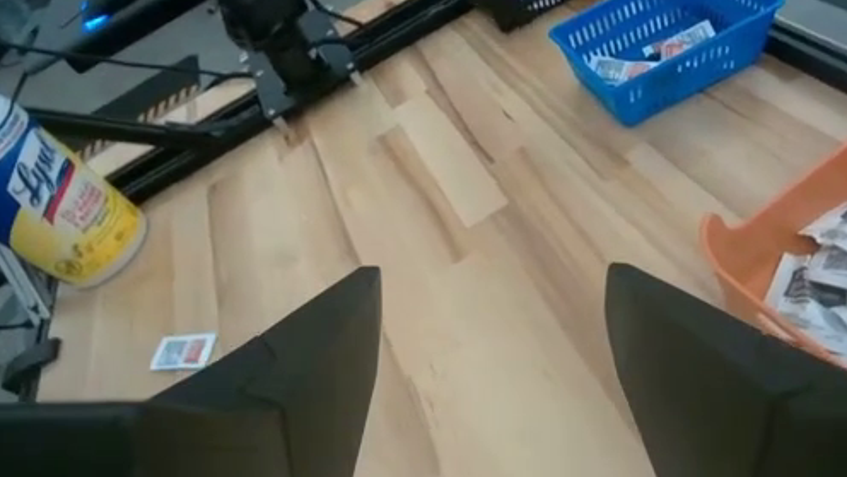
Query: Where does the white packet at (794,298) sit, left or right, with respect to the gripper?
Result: right
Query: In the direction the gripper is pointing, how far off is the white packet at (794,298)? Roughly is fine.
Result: 7 inches
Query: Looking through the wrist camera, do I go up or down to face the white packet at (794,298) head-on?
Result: down
